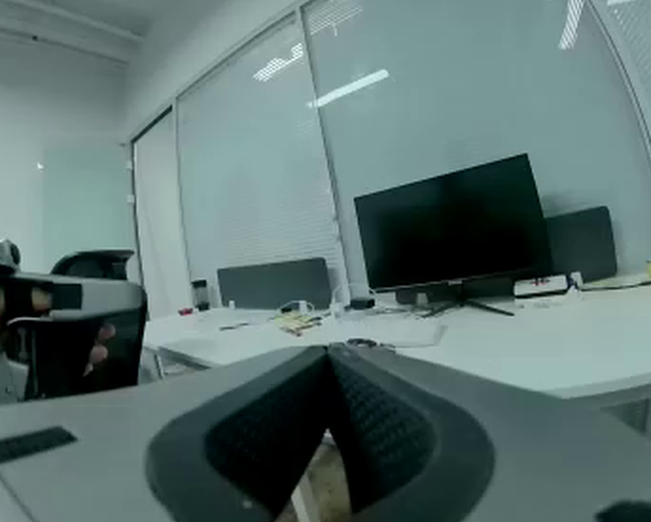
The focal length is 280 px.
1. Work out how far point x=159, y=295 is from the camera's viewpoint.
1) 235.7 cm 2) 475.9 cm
1)
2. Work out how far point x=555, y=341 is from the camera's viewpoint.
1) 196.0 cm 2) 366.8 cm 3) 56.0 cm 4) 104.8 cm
3)
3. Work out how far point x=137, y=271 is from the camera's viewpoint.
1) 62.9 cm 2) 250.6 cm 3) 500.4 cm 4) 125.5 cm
2)
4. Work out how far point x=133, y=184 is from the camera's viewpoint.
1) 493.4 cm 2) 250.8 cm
2)
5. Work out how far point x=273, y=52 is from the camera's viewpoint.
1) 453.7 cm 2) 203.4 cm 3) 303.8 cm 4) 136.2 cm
4)
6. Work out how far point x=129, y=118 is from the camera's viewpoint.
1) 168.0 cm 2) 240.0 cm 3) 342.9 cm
2)
